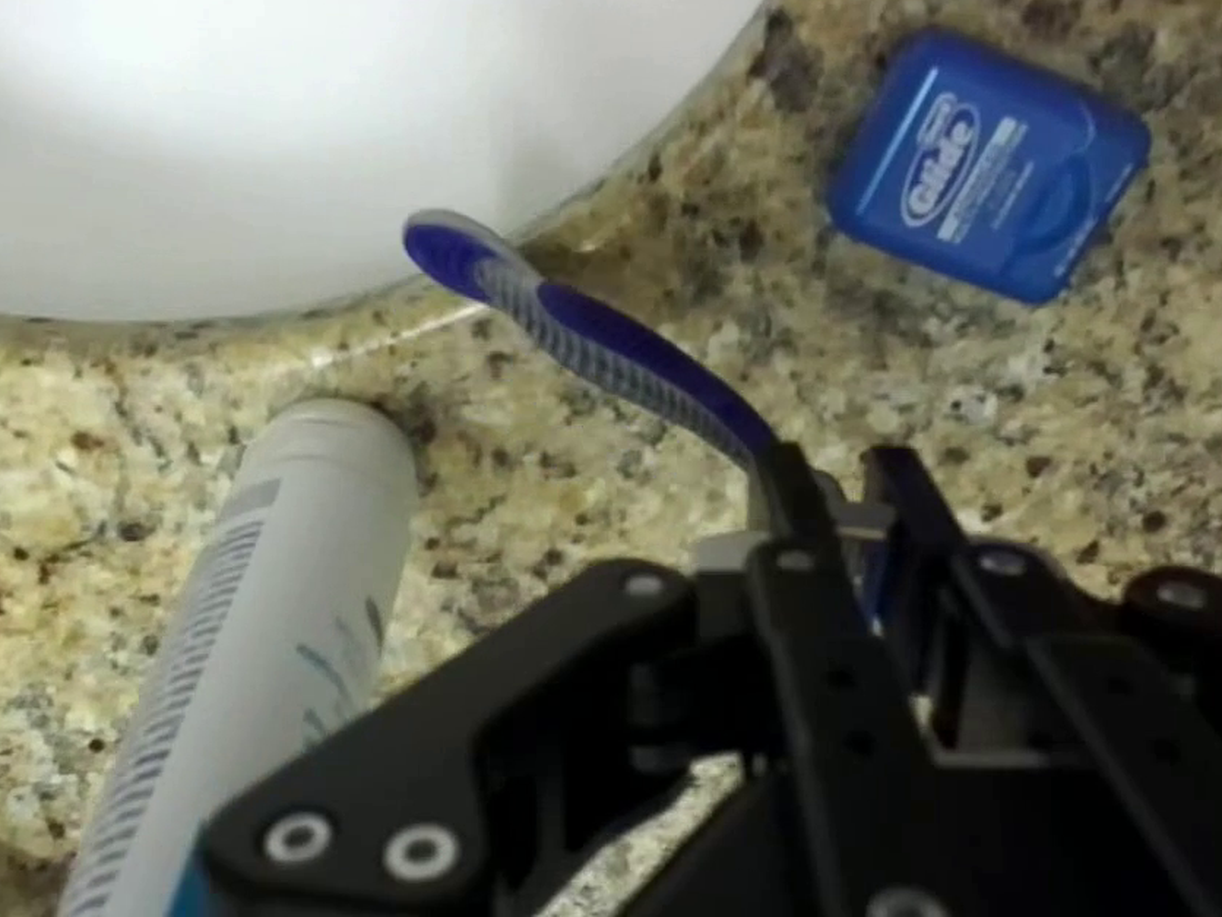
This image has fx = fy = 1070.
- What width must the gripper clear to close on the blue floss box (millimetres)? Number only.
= 49
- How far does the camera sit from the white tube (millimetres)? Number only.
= 158
